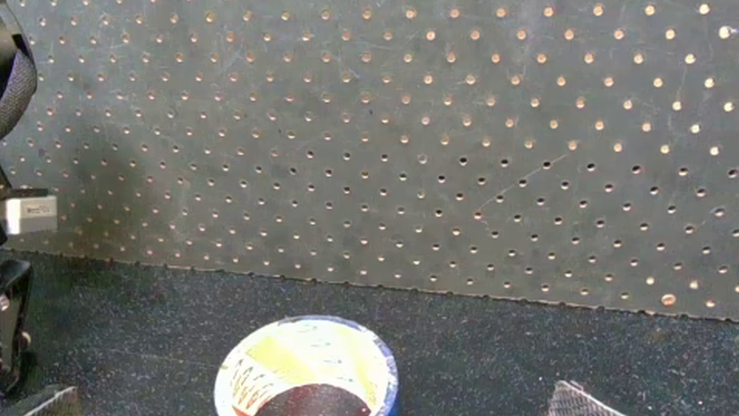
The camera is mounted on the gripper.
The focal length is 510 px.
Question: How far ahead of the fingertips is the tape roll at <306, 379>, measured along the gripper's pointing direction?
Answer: 15.3 cm ahead.

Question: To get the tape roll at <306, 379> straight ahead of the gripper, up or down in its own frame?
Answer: The gripper should go down.

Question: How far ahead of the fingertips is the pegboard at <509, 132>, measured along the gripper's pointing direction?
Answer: 23.8 cm ahead.

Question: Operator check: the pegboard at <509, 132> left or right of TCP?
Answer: Right, judging by the image.

